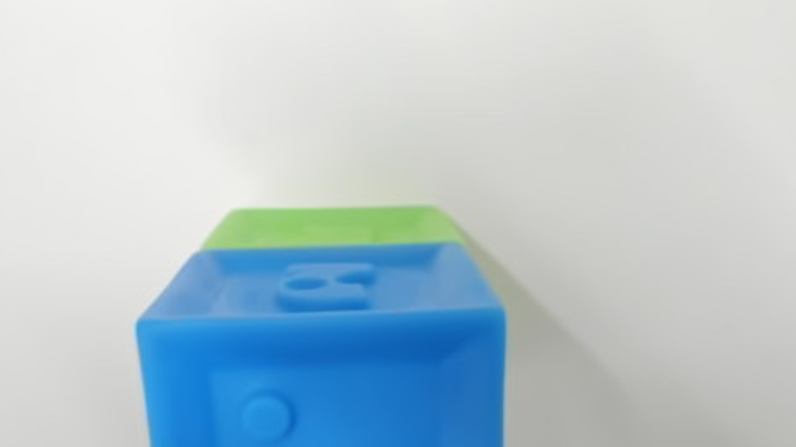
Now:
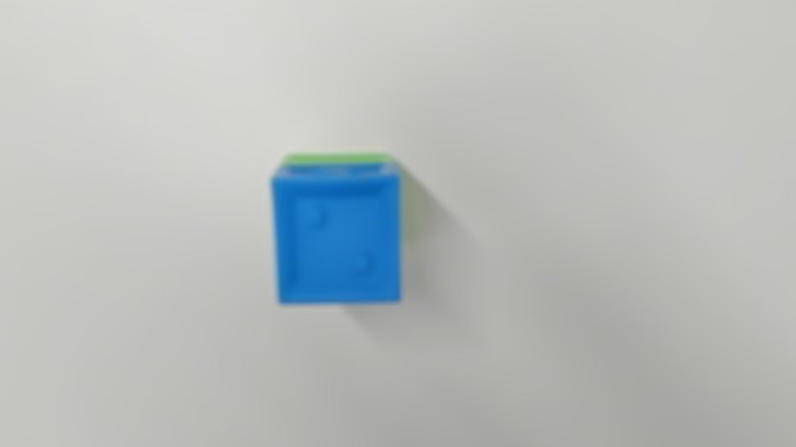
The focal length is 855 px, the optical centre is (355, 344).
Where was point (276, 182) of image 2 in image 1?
[151, 332]
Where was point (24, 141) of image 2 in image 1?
out of view
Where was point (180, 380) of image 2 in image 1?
out of view
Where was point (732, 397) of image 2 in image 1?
out of view
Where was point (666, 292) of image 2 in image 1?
out of view
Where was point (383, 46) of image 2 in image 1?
out of view
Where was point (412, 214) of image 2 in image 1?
hidden
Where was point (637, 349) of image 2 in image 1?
out of view
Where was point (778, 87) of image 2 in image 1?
out of view
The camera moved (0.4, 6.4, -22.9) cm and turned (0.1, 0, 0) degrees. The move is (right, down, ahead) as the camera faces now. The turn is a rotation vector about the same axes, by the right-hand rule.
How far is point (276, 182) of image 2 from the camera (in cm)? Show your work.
Match in image 1: (151, 332)
Lens distortion: small
Corrected for the turn = (151, 332) rotated by (-0.1, 0, 0) degrees = (151, 333)
Disparity in y = 333 - 182 = 151 px
Pixels from centre = 333 - 344 = -11 px
Depth = (focal length * move down - pixels from centre * move ahead) / disparity = (855 * 6.4 - (-11) * (-22.9)) / 151 = (5472 - 251.9) / 151 = 5220.1 / 151 = 34.6 cm
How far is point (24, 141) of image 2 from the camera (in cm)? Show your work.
Match in image 1: out of view, so can't triangulate
Depth by eye: about 44.9 cm
